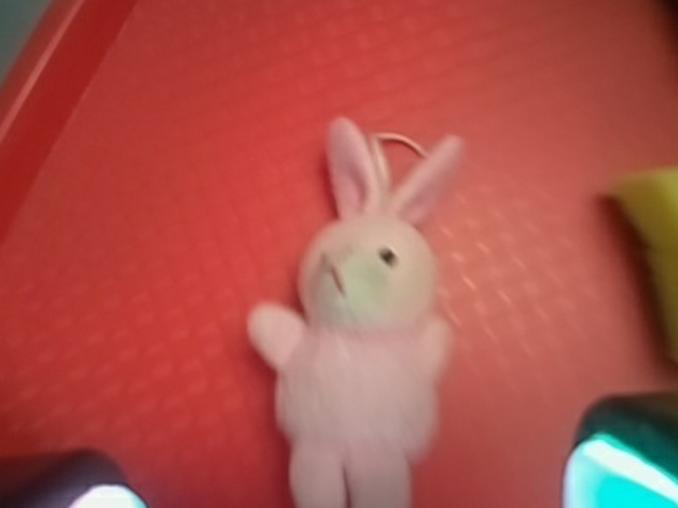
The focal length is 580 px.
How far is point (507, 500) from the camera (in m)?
0.160
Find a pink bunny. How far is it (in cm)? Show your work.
Position in the image: (360, 365)
Edge pixels: (250, 317), (448, 352)
Size in pixels = √((448 - 250)² + (352 - 317)²) = 201 px
Physical size ≈ 5.1 cm
Depth = focal length × physical size / size in pixels = 580 × 5.1 / 201 = 14.7 cm
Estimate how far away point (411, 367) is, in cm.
13.9
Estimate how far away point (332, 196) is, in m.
0.175
